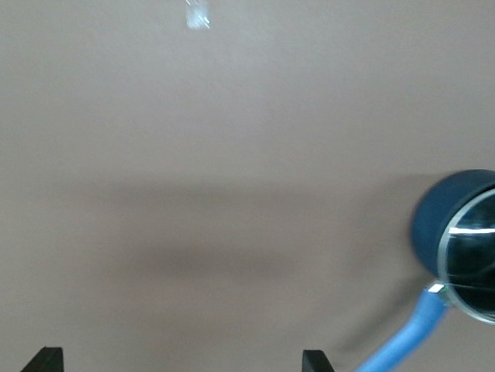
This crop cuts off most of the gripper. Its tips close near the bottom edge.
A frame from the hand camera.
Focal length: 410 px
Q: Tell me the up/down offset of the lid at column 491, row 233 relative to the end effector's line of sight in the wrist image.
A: Up: 3 mm
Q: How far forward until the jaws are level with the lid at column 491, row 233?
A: 296 mm
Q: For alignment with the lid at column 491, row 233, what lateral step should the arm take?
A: Right: 331 mm
